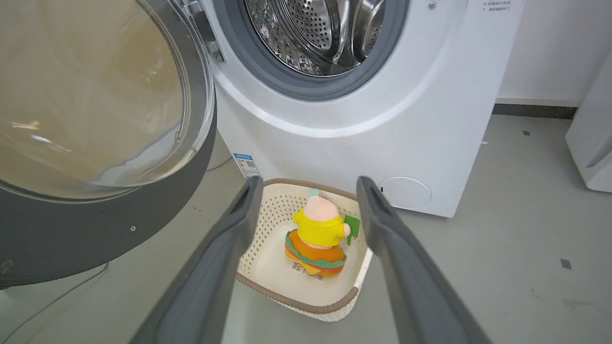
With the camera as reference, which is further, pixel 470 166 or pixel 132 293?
pixel 132 293

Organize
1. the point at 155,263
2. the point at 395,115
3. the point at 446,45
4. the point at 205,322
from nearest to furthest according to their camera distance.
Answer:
the point at 205,322
the point at 446,45
the point at 395,115
the point at 155,263

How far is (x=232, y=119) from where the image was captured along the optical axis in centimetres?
60.4

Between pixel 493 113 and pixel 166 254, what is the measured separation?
1.163 m

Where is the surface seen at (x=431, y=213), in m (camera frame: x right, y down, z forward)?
(0.300, 0.105, 0.552)

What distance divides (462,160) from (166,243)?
2.610 ft

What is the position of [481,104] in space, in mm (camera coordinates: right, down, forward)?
(267, -97, 346)

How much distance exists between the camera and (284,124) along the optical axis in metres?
0.556

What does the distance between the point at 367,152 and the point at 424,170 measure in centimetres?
11.8

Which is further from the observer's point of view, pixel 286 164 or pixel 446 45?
pixel 286 164

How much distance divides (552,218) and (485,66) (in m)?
0.463

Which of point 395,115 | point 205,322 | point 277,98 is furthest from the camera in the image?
point 277,98

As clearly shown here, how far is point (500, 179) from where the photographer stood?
0.623 metres

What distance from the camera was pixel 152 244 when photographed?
2.307 feet

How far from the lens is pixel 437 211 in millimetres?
539

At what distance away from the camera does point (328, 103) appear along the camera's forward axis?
0.478 m

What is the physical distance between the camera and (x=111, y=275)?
25.63 inches

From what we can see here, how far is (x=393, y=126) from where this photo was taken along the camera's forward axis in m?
0.431

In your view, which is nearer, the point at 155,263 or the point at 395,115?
the point at 395,115

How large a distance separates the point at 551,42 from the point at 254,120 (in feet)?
2.791

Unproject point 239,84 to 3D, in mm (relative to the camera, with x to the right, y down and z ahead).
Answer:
(-148, -193, 536)

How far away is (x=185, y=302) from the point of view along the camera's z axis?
0.187 feet

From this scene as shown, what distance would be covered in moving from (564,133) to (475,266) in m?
0.587
